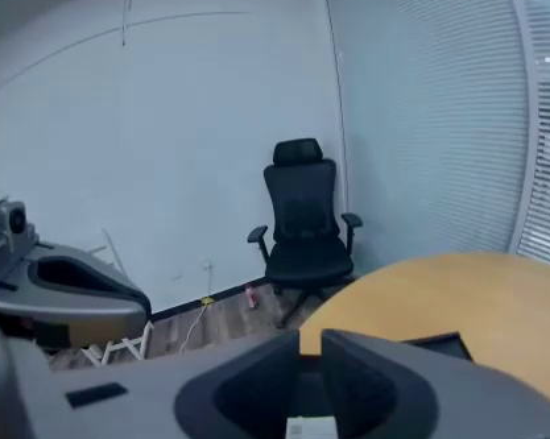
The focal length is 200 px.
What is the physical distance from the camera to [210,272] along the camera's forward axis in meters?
1.500

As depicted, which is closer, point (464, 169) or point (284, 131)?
point (464, 169)

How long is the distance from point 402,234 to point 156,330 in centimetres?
182.1

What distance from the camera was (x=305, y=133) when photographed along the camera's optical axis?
1417 mm

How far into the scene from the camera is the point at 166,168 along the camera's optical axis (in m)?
1.223

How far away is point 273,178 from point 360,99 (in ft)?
2.547

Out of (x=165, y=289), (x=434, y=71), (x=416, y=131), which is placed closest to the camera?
(x=434, y=71)

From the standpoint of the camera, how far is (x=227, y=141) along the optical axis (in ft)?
4.240

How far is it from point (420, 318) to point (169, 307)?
169.7cm

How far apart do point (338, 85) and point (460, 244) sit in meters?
1.205

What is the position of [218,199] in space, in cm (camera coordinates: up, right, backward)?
(13.8, -39.4, -137.9)

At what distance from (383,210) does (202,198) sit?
3.867ft

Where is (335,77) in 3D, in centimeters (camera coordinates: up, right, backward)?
(96.4, 37.6, -114.4)

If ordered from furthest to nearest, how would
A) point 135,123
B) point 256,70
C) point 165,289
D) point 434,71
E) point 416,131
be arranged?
point 165,289, point 256,70, point 135,123, point 416,131, point 434,71

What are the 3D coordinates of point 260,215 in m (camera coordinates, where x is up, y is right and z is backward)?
(0.030, -0.110, -1.504)

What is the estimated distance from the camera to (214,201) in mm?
1375

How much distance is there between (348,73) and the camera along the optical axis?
1.037m

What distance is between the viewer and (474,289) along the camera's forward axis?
318mm

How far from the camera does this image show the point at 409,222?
36.30 inches

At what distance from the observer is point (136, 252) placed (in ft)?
4.218

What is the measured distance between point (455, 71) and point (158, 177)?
163.1 centimetres

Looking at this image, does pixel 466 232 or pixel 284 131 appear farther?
pixel 284 131

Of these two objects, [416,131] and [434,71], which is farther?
[416,131]
